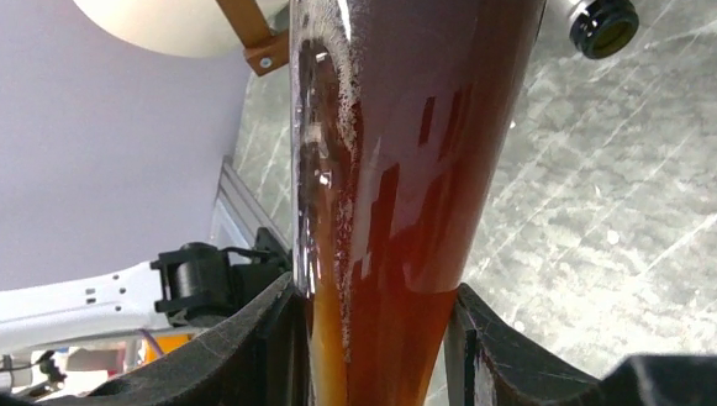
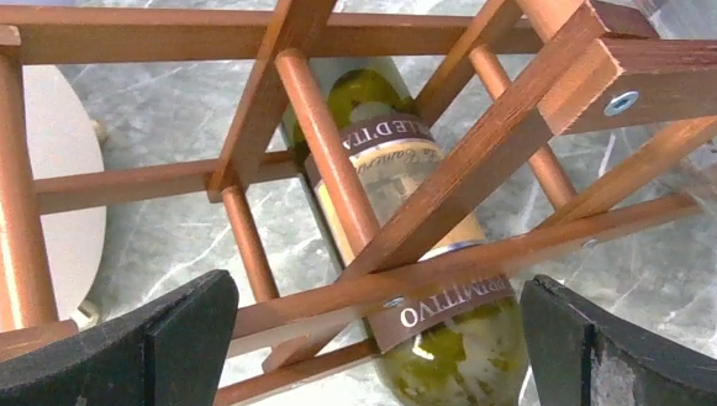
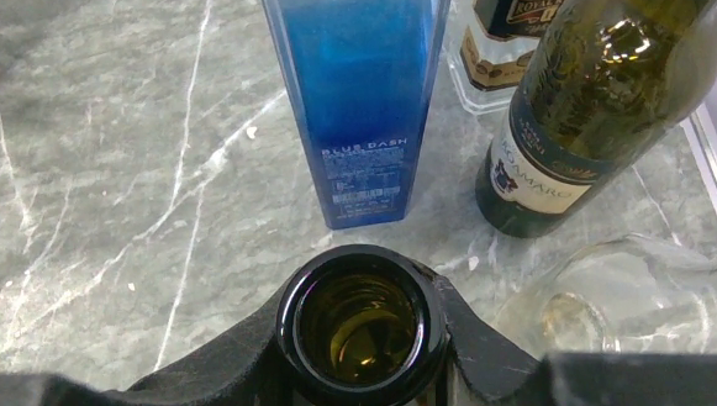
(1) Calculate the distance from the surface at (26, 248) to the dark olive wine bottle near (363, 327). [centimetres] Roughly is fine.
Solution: 36
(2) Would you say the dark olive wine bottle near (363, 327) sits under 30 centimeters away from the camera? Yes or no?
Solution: yes
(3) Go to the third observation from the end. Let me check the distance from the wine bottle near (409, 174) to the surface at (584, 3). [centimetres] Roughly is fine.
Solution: 18
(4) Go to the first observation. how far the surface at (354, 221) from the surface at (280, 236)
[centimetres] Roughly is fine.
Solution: 61
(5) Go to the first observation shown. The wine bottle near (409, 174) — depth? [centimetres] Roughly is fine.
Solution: 10
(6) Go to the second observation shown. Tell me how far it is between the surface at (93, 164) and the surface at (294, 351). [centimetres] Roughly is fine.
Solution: 28
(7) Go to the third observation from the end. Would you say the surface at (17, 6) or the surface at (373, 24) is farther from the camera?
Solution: surface at (17, 6)
